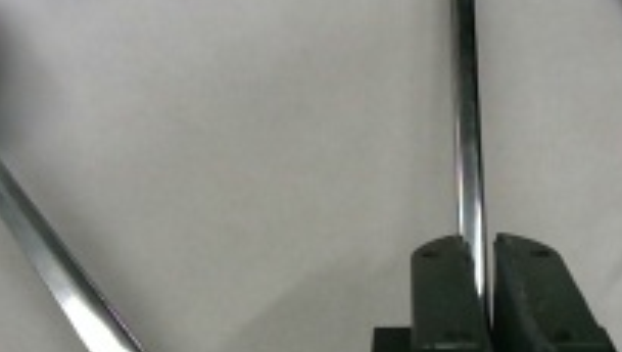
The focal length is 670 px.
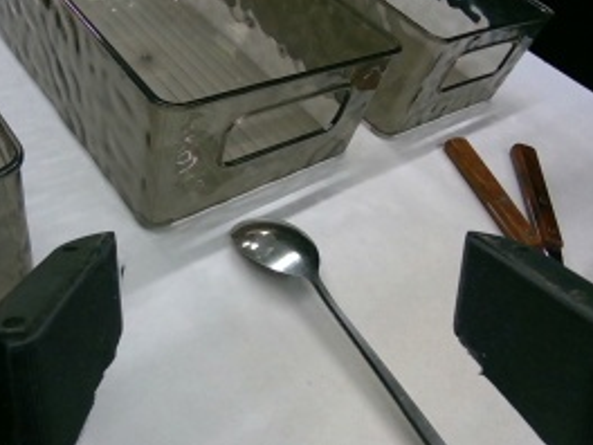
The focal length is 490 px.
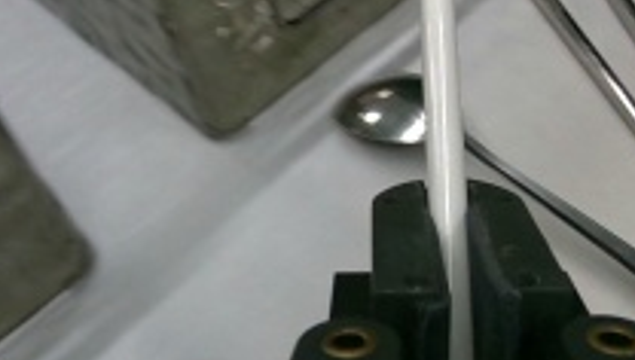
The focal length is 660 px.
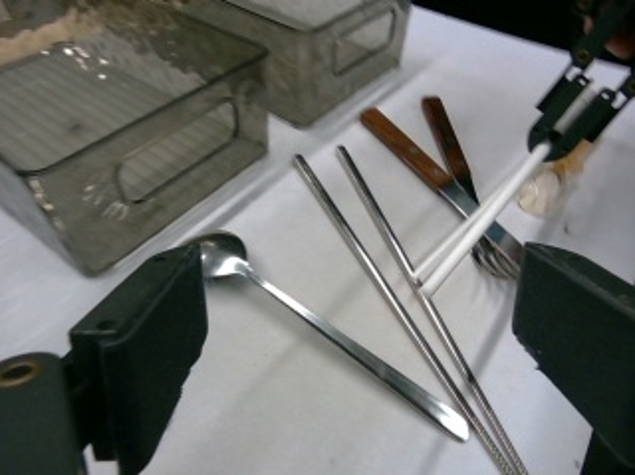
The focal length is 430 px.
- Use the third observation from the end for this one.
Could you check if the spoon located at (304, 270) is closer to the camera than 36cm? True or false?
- true
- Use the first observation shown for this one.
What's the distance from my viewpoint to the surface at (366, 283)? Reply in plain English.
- Seen from the camera, the surface at (366, 283) lies at a depth of 12.7cm.
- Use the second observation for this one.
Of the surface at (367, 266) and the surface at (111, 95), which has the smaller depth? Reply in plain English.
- Comparing the surface at (367, 266) and the surface at (111, 95), the smaller distance from the camera belongs to the surface at (111, 95).
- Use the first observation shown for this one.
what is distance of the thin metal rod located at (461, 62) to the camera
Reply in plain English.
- The distance between the lens and the thin metal rod located at (461, 62) is 14.6cm.
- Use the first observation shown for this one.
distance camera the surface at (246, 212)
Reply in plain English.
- Looking through the camera, the surface at (246, 212) is about 13.5cm away.
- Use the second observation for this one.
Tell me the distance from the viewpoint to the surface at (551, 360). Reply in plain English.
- The camera is separated from the surface at (551, 360) by 8.0cm.
